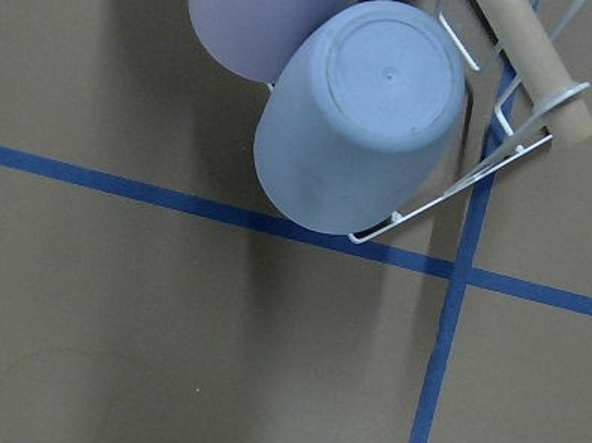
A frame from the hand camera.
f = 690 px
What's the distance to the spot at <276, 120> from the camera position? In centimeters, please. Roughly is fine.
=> 27 centimetres
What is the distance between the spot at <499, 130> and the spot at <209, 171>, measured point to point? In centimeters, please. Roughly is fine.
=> 16 centimetres
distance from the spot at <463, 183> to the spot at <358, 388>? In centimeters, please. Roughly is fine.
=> 13 centimetres
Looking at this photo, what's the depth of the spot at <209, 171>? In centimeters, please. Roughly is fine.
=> 39 centimetres
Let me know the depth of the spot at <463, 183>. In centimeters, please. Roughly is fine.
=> 38 centimetres
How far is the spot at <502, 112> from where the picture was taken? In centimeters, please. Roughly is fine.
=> 39 centimetres
